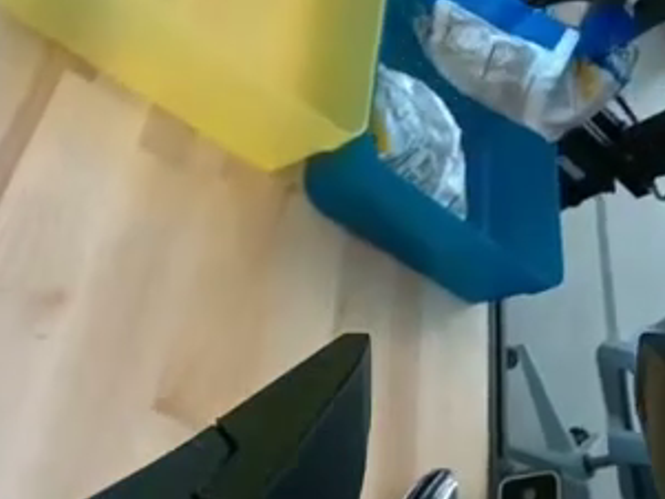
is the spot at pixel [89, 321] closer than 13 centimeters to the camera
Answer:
no
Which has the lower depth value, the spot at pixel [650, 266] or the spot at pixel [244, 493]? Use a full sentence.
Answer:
Comparing the spot at pixel [650, 266] and the spot at pixel [244, 493], the smaller distance from the camera belongs to the spot at pixel [244, 493].
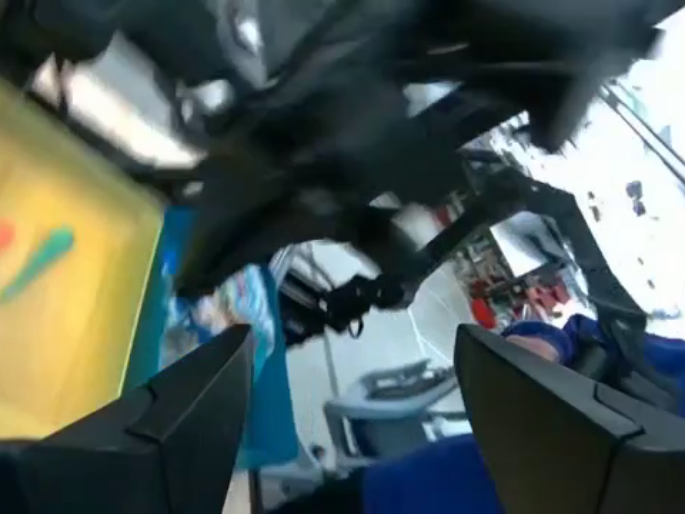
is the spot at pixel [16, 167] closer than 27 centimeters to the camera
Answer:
no
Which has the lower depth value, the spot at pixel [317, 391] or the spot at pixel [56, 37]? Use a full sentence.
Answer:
Comparing the spot at pixel [317, 391] and the spot at pixel [56, 37], the smaller distance from the camera belongs to the spot at pixel [56, 37].
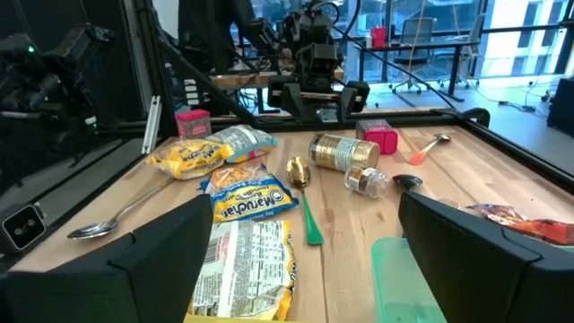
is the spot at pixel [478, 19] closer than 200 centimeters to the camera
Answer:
no
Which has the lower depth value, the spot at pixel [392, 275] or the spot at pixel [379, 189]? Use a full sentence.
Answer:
Comparing the spot at pixel [392, 275] and the spot at pixel [379, 189], the smaller distance from the camera belongs to the spot at pixel [392, 275].
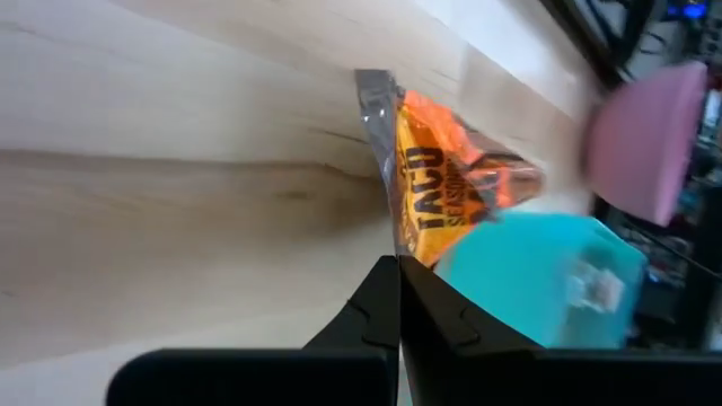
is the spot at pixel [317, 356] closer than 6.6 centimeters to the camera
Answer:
yes
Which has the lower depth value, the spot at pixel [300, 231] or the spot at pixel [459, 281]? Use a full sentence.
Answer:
Comparing the spot at pixel [300, 231] and the spot at pixel [459, 281], the smaller distance from the camera belongs to the spot at pixel [300, 231].
